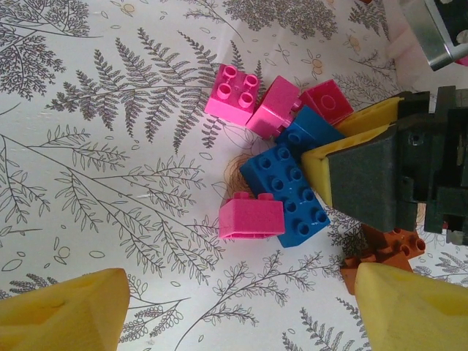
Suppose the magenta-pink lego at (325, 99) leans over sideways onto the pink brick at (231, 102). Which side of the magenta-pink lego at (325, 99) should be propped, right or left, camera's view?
Left.
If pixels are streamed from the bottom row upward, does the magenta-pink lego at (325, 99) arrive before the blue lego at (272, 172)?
No.
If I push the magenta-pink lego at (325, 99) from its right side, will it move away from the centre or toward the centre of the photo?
Toward the centre.
